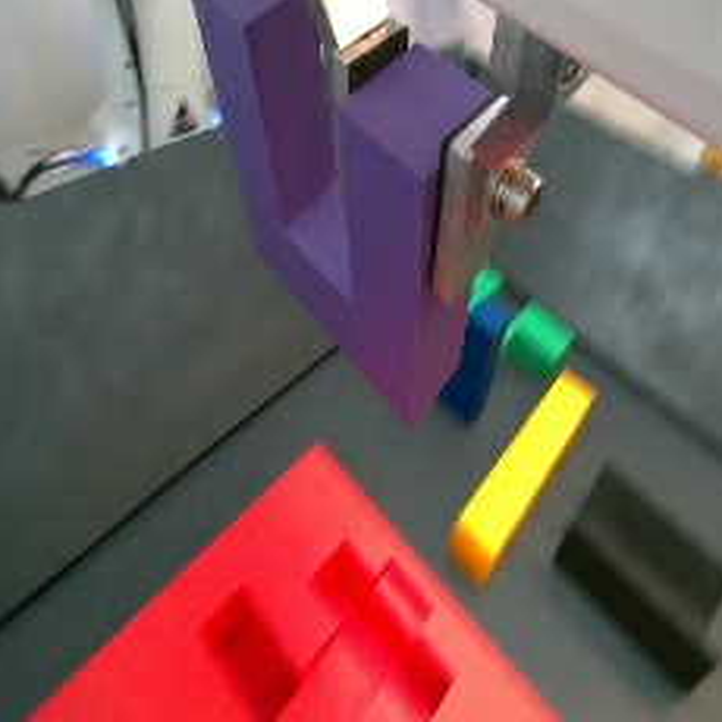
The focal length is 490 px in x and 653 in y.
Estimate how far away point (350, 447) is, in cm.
47.9
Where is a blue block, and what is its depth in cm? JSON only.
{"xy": [466, 393], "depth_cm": 49.7}
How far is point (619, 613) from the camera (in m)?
0.400
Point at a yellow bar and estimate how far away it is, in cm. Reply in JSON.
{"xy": [503, 503], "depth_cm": 41.9}
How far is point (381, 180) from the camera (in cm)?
12.5
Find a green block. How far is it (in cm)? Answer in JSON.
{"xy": [538, 340], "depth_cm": 56.1}
